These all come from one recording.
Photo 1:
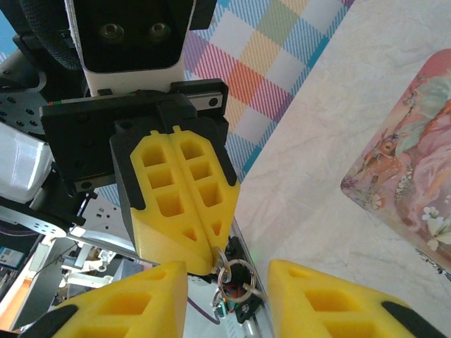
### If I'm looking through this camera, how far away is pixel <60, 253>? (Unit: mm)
960 millimeters

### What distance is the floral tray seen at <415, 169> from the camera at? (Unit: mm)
252 millimeters

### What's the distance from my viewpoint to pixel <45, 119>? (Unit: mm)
121 millimeters

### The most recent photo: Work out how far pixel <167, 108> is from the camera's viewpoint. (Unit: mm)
137 millimeters

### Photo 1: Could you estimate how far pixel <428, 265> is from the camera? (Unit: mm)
287 millimeters

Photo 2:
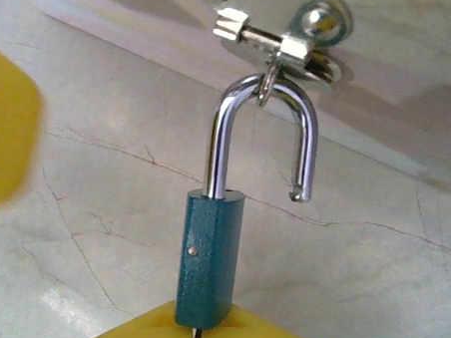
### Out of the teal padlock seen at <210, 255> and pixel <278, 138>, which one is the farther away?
pixel <278, 138>

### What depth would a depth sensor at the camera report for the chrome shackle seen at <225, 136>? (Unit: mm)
72 millimeters

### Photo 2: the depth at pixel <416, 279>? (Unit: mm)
114 millimeters

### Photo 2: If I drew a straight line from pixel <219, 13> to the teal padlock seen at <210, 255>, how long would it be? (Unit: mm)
41 millimeters

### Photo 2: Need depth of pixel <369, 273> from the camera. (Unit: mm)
116 millimeters

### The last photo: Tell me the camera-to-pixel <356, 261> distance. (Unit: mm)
118 millimeters

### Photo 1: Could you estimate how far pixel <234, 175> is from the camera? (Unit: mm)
129 millimeters

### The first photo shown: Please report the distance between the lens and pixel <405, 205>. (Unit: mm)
246 millimeters

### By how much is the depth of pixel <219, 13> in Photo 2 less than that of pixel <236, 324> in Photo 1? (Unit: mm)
466 millimeters

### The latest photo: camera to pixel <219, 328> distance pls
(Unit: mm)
76 millimeters

